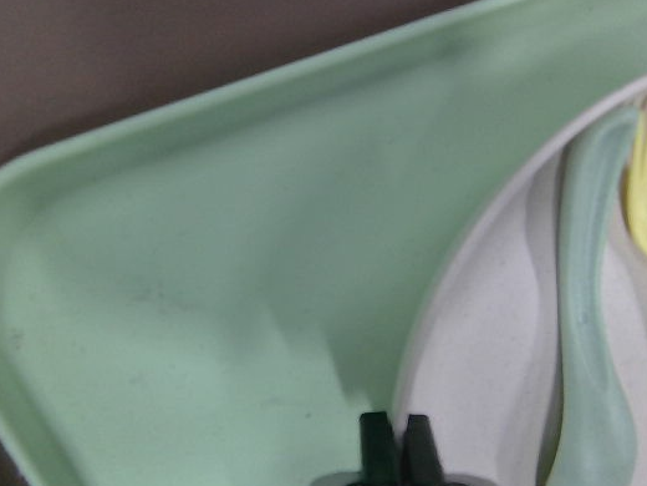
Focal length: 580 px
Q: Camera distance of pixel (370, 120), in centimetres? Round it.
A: About 18cm.
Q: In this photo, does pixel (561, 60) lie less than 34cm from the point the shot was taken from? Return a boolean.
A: true
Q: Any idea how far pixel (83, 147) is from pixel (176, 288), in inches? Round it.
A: Somewhere around 2in.
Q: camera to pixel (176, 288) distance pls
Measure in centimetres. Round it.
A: I'd say 17cm.
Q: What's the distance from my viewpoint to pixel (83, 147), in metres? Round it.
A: 0.15m or so.
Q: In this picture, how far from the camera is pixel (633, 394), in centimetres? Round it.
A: That's 21cm.
